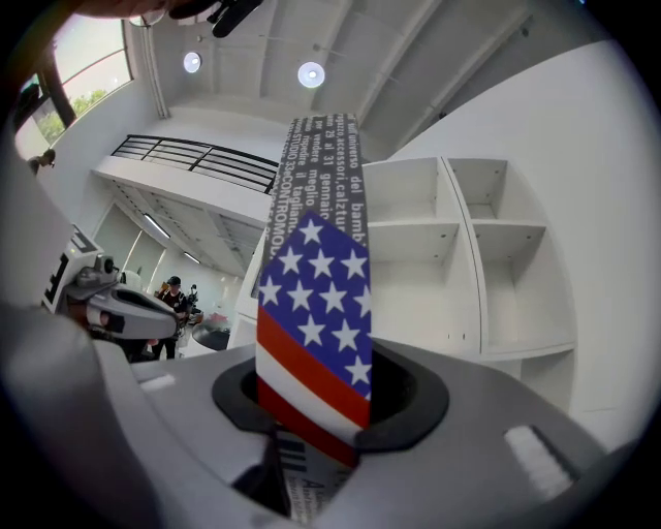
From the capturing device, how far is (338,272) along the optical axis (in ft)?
0.209

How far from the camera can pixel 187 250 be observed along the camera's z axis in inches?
189.36

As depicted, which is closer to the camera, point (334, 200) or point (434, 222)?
point (334, 200)

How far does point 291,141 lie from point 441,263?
619mm

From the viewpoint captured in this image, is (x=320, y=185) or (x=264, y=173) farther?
(x=264, y=173)

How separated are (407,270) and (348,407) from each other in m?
0.601

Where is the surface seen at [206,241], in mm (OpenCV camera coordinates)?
(-3384, -567, 3514)

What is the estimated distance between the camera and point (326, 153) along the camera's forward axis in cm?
8.2

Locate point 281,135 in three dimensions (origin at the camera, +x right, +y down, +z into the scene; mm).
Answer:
(-1045, -2617, 2625)

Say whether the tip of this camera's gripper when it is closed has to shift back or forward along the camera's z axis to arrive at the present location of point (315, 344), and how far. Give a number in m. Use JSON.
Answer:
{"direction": "back", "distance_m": 0.050}

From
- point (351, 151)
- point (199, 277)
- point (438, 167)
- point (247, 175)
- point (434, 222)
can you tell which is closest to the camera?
point (351, 151)

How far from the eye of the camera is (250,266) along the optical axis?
1.823 feet

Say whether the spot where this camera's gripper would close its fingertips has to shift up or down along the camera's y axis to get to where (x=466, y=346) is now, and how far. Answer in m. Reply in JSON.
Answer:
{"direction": "down", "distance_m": 0.132}

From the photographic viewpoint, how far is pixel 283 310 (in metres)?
0.061

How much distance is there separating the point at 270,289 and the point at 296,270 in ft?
0.047

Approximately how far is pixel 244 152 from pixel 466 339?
3620mm

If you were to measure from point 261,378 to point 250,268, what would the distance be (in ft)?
1.871

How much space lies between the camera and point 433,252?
18.78 inches

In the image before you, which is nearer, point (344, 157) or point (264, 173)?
point (344, 157)

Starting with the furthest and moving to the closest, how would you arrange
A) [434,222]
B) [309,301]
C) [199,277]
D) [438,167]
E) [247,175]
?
1. [199,277]
2. [247,175]
3. [438,167]
4. [434,222]
5. [309,301]

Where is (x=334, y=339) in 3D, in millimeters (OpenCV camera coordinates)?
(1, 30, 57)

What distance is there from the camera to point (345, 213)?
71 mm

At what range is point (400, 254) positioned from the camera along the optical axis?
0.540 metres

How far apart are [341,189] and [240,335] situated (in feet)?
1.988

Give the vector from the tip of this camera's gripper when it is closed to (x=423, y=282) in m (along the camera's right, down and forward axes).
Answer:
(0.351, 0.023, 0.426)

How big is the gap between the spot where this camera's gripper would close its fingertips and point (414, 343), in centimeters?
50.9

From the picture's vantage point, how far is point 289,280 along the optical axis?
0.064 meters
